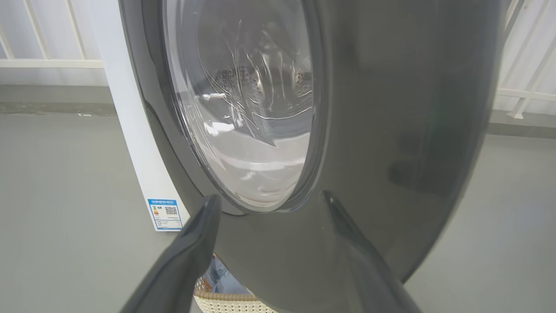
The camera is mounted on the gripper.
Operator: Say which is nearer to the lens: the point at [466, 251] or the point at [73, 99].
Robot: point at [466, 251]
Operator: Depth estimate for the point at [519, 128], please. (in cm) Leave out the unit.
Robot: 131.3
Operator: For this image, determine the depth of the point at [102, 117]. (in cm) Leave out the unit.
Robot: 118.2
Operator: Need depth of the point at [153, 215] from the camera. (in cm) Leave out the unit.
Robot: 59.8
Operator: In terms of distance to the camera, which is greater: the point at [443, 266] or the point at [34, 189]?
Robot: point at [34, 189]
